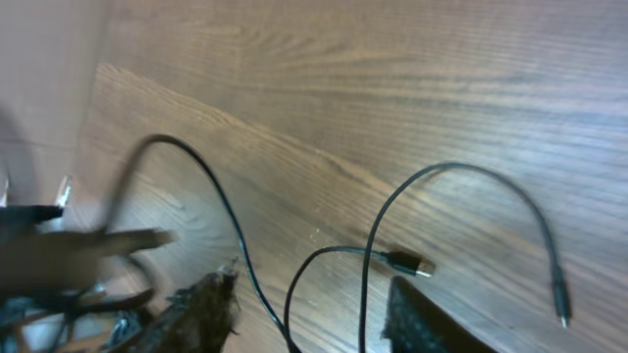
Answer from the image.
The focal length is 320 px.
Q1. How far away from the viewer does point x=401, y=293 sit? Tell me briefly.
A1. Point x=401, y=293 sits 8.1 cm from the camera.

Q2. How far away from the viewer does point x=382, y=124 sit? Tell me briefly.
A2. Point x=382, y=124 sits 32.1 cm from the camera.

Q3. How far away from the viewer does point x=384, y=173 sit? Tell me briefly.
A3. Point x=384, y=173 sits 31.7 cm from the camera.

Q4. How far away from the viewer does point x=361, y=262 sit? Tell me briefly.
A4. Point x=361, y=262 sits 32.4 cm from the camera.

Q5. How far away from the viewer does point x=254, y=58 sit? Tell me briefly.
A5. Point x=254, y=58 sits 43.4 cm from the camera.

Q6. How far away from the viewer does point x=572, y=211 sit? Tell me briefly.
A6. Point x=572, y=211 sits 23.1 cm from the camera.

